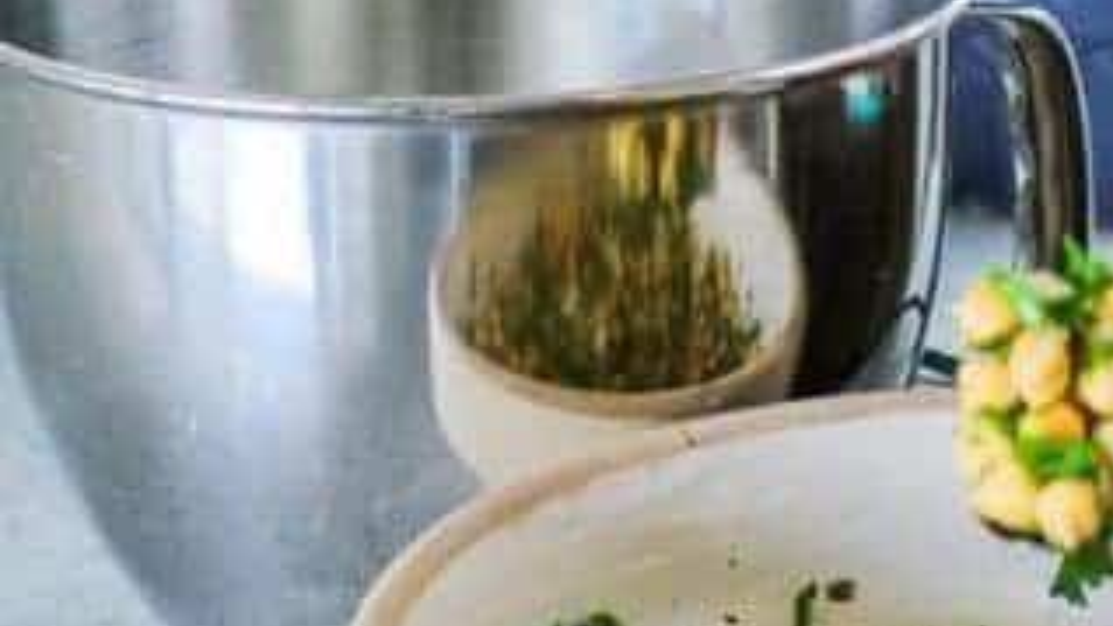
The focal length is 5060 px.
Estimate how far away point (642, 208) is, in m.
1.13
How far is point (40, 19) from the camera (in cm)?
126.5
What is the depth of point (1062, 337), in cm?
103.8
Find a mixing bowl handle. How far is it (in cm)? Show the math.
Location: (1037, 138)
Endpoints: (946, 382), (1041, 12)
Apparent span = sqrt((1041 - 946)^2 + (382 - 12)^2) = 382 px
True span: about 9.5 cm
Depth = focal length * true span / apparent span = 5060 * 9.5 / 382 = 125.8 cm
